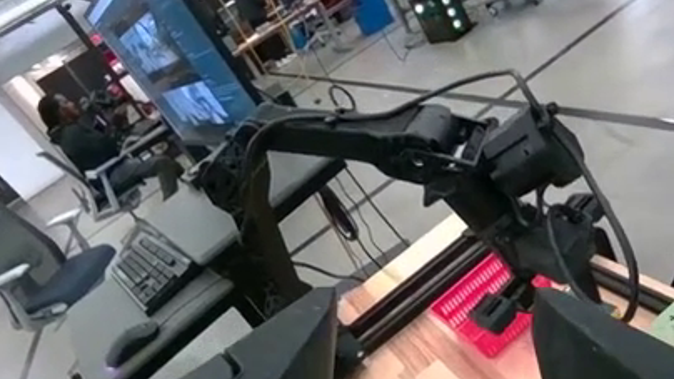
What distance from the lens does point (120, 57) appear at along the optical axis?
1.439 meters

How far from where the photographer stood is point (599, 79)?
3110 mm

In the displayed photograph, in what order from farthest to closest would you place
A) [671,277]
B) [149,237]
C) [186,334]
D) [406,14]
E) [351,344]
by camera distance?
[406,14] → [671,277] → [149,237] → [186,334] → [351,344]

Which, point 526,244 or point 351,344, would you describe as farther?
point 351,344

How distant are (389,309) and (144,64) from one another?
86.0cm

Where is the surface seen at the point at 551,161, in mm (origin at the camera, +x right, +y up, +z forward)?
(187, 25, 461)

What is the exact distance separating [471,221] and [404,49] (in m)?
5.480

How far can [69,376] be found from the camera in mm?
3214

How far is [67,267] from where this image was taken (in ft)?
9.986

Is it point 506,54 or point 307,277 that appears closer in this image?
point 307,277

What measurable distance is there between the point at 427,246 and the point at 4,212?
2.759 metres

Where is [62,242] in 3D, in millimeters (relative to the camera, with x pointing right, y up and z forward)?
(-1766, -351, 3645)

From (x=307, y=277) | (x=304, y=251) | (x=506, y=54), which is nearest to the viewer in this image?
(x=307, y=277)

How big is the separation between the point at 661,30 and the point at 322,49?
3.612m

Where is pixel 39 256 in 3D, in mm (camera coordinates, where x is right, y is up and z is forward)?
(-1591, -363, 3030)

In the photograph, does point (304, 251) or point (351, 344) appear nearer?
point (351, 344)

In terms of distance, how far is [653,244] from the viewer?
189.3 cm

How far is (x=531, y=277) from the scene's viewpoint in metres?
0.535

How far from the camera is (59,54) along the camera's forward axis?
506.3cm

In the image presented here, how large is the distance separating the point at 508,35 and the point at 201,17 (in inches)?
160.17

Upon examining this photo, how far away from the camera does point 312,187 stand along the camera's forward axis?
4.101ft

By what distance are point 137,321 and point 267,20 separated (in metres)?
4.783

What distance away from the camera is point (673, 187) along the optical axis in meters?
2.075
